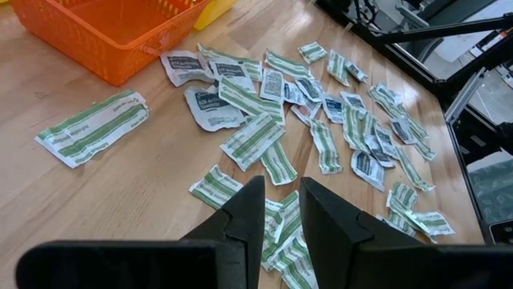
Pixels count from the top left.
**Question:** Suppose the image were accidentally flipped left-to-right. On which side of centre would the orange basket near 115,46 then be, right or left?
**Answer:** right

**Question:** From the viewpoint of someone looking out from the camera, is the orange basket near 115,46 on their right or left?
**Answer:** left

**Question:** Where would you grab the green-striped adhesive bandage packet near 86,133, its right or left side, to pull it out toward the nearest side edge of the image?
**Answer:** left

